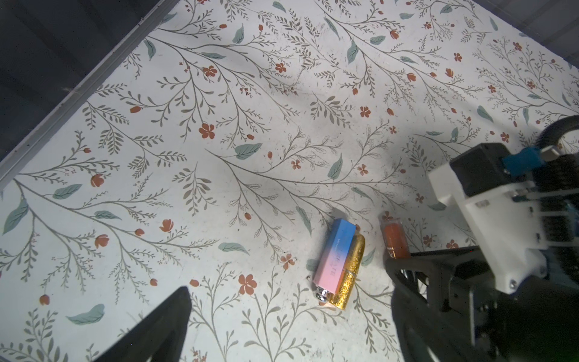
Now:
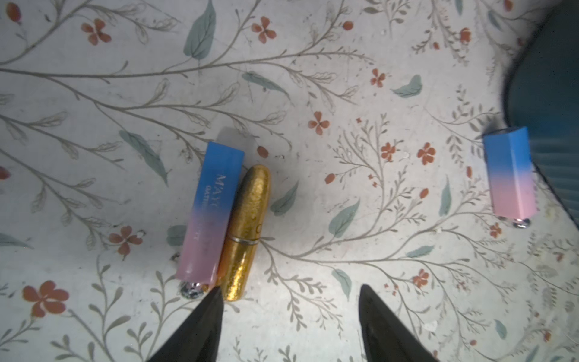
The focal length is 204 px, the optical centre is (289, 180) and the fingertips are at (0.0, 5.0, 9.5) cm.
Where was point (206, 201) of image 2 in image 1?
[336, 246]
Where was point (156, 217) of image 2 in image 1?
[303, 252]
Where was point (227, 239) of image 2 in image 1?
[342, 271]
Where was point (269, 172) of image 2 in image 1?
[364, 238]
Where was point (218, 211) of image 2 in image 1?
[341, 253]
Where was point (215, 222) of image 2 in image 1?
[340, 258]
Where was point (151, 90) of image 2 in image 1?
[312, 189]
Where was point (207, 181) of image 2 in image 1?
[338, 237]
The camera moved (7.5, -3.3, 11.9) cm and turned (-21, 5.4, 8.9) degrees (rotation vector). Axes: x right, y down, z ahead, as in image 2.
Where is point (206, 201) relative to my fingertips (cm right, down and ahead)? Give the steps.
In image 1: (336, 246)
Lens distortion: small
Without the rotation = (336, 246) rotated by (21, -5.4, -8.9) degrees = (318, 163)
Shift in x = 318 - 206 = 112 px
Pixels from centre = 318 - 289 = 29 px
Depth = (focal length × move right - pixels from centre × move ahead) / shift = (204 × 7.5 - 29 × 11.9) / 112 = (1530 - 345.1) / 112 = 1184.9 / 112 = 10.6 cm
Right of the camera = (x - centre x) × depth / focal length = (206 - 289) × 10.6 / 204 = -4.3 cm
Down from the camera = (y - centre y) × depth / focal length = (201 - 180) × 10.6 / 204 = 1.1 cm
Offset = (right, down, depth) - fingertips = (-4.3, 1.1, 10.6) - (0.0, 5.0, 9.5) = (-4.3, -3.9, 1.1) cm
Between the fingers? no
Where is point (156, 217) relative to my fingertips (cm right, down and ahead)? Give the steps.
In image 1: (303, 252)
Lens distortion: small
Without the rotation = (303, 252) rotated by (21, -5.4, -8.9) degrees = (288, 173)
Shift in x = 288 - 156 = 132 px
Pixels from centre = 288 - 289 = -1 px
Depth = (focal length × move right - pixels from centre × move ahead) / shift = (204 × 7.5 - (-1) × 11.9) / 132 = (1530 - (-11.9)) / 132 = 1541.9 / 132 = 11.7 cm
Right of the camera = (x - centre x) × depth / focal length = (156 - 289) × 11.7 / 204 = -7.6 cm
Down from the camera = (y - centre y) × depth / focal length = (217 - 180) × 11.7 / 204 = 2.1 cm
Offset = (right, down, depth) - fingertips = (-7.6, 2.1, 11.7) - (0.0, 5.0, 9.5) = (-7.6, -2.9, 2.2) cm
Between the fingers? no
